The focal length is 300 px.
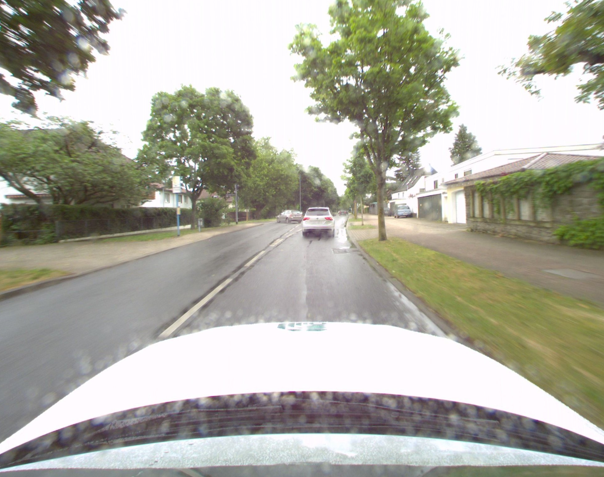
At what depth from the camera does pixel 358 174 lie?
2336cm

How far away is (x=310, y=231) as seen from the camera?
659 inches

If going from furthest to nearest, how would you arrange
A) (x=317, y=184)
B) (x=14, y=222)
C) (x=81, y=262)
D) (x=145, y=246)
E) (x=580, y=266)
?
(x=317, y=184)
(x=14, y=222)
(x=145, y=246)
(x=81, y=262)
(x=580, y=266)

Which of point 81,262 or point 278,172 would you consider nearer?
point 81,262

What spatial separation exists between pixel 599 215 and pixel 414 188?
62.6 meters

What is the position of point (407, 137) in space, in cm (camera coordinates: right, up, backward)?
(477, 455, -1334)

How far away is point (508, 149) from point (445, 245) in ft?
78.9

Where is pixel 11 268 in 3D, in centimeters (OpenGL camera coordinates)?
(-699, -69, -725)

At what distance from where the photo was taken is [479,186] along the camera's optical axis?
1263cm

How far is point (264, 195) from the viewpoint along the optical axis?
165 feet

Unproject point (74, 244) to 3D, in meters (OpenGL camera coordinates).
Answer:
(-10.78, -0.23, -14.22)

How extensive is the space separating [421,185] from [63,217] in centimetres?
6494

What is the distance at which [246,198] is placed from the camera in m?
43.2

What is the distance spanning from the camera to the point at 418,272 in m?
6.71

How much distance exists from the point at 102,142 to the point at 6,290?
47.3ft

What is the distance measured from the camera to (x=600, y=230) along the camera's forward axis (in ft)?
24.4

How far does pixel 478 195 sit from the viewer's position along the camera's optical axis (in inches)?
523

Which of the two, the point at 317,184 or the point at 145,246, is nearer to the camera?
the point at 145,246

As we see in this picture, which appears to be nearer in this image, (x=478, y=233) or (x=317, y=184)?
(x=478, y=233)

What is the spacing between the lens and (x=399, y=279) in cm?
629

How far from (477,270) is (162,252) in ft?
31.9

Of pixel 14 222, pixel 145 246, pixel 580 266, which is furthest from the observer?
pixel 14 222

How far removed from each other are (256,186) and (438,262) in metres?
38.2
